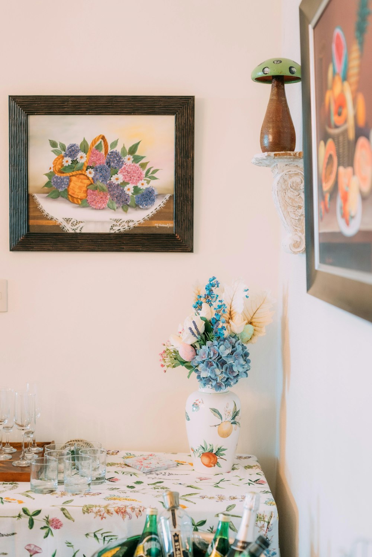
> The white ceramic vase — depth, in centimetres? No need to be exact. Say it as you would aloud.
two hundred thirty-one centimetres
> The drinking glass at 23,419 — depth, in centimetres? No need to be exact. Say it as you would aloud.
two hundred forty-one centimetres
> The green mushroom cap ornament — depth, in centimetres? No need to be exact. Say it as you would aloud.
two hundred four centimetres
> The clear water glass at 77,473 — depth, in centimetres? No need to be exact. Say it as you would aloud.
two hundred twenty-one centimetres
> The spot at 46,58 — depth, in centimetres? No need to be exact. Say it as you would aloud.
two hundred fifty-nine centimetres
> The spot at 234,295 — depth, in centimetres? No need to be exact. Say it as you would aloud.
two hundred thirty-six centimetres
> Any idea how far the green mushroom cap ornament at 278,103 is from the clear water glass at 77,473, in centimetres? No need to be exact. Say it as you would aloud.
one hundred thirteen centimetres
